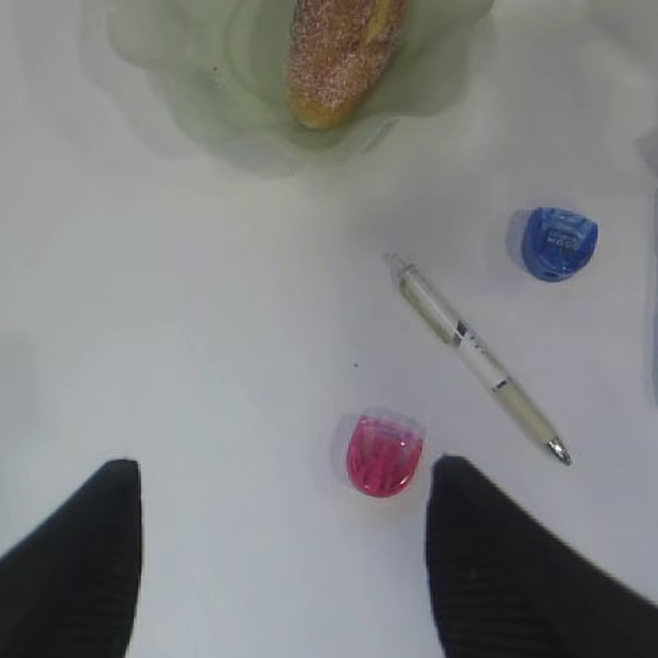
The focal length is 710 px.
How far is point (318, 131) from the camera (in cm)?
43.3
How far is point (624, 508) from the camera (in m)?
0.384
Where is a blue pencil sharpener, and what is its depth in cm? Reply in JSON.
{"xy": [560, 238], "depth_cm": 40.2}
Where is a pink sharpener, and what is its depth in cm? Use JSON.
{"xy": [388, 442], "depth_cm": 38.4}
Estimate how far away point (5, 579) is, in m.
0.081
